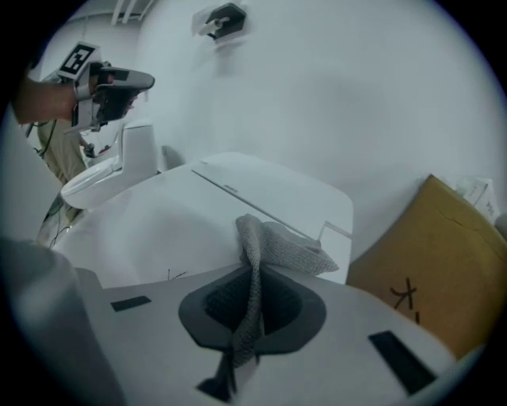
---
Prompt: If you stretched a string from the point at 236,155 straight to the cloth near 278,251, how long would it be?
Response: 34.5 cm

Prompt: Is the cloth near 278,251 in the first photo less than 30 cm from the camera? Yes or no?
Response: Yes

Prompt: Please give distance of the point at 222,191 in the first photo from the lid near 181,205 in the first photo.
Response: 7.5 cm

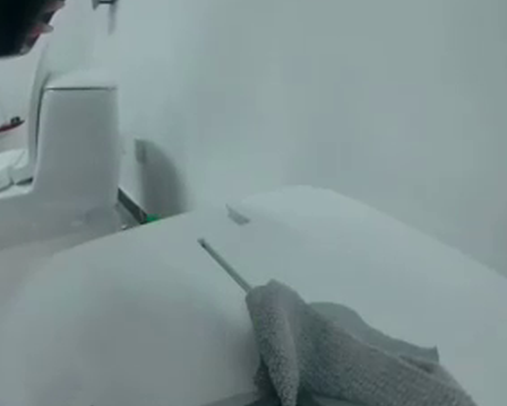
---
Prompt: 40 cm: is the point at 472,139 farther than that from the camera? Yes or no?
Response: No

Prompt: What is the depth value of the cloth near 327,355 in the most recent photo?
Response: 10.4 cm

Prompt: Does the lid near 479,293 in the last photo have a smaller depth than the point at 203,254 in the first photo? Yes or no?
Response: No

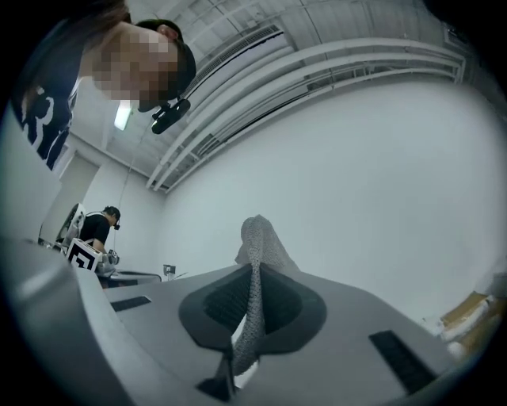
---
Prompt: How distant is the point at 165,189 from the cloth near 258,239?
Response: 341.7 cm

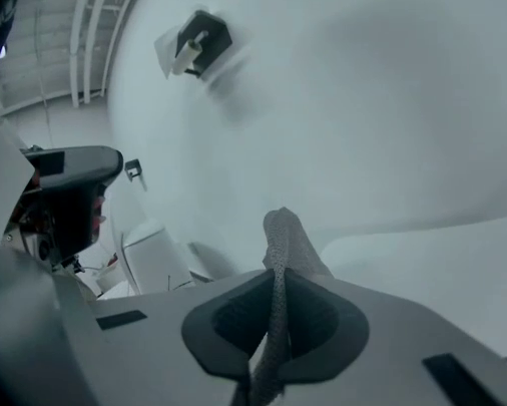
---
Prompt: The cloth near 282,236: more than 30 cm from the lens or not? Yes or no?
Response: No

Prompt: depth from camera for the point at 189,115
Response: 50.4 cm

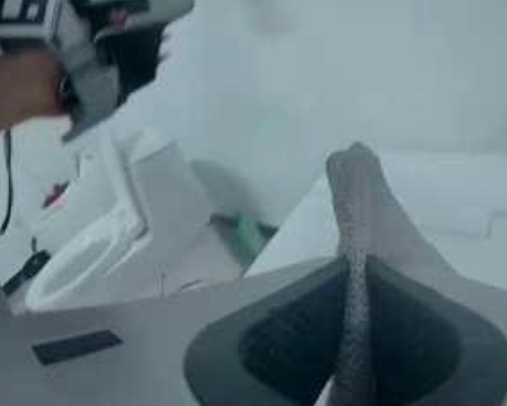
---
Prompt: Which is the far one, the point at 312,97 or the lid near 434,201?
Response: The point at 312,97

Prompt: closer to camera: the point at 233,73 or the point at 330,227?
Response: The point at 330,227

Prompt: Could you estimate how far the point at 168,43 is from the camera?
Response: 100.0 cm

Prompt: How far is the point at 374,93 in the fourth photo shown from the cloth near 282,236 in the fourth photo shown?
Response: 28.6 cm

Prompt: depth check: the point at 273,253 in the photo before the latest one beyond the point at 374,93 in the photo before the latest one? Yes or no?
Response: No

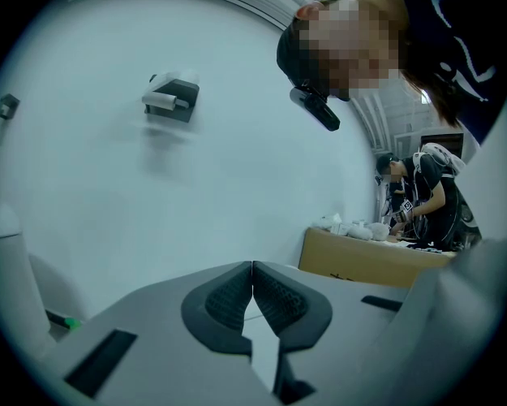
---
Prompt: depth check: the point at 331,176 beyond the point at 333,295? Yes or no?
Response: Yes

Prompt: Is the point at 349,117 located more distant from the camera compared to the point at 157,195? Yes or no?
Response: Yes

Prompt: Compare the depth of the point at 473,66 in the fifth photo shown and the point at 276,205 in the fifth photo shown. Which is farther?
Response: The point at 276,205 in the fifth photo shown

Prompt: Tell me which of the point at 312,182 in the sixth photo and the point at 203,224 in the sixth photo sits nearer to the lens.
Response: The point at 203,224 in the sixth photo

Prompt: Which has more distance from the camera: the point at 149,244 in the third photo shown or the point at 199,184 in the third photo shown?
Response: The point at 149,244 in the third photo shown

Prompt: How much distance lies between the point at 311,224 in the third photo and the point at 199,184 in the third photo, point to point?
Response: 162.4 cm

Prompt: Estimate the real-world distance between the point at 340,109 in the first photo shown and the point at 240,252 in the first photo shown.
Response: 42.2 cm

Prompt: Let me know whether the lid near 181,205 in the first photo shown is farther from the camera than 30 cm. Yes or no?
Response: No

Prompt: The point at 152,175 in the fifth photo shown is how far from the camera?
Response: 93.4 cm

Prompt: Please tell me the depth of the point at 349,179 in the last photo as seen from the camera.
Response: 106.2 cm

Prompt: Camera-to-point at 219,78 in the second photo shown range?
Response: 62.6 cm

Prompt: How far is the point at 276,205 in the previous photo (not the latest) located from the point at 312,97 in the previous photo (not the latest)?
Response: 58.1 cm

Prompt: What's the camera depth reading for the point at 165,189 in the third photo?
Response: 262.9 cm

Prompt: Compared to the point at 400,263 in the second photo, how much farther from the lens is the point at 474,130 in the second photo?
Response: 5.6 cm

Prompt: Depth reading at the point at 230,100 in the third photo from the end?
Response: 36.8 cm

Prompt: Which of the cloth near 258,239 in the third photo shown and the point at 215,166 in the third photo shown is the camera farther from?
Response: The point at 215,166 in the third photo shown

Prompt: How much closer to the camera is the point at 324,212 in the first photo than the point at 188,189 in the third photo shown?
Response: 169.0 cm

